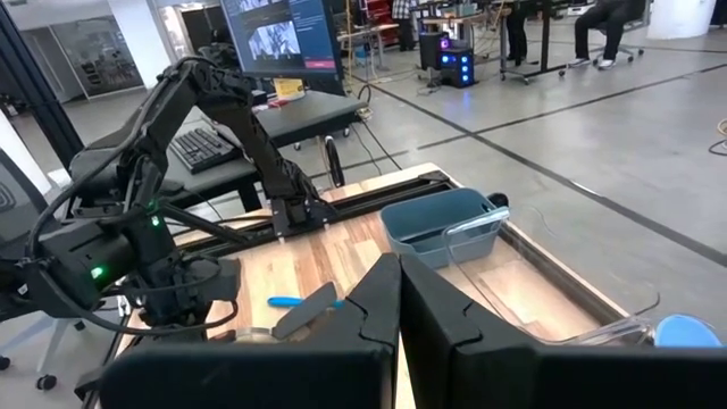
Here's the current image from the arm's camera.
Between point [557, 114] and point [645, 344], what's the distance, in meters? Number only.
3.7

Give me the range from the camera to point [593, 48]. [meters] Number only.
5.0

What depth does the camera see point [503, 140] at, in meters? Number only.
3.3

What's the front-to-back distance from point [635, 71] to point [442, 44], relative to the camera, in meters? Number only.
0.8

Measure point [503, 140] to point [593, 48], straight line. [meters] Number only.
3.0

What's the camera depth reading for point [75, 276], in meters? Number only.
0.3

Would you say point [645, 344] sits under 1 m away from the camera? (yes/no)
yes

What is the direct line distance between point [442, 44] and point [635, 71], in meters? Number only.
2.4

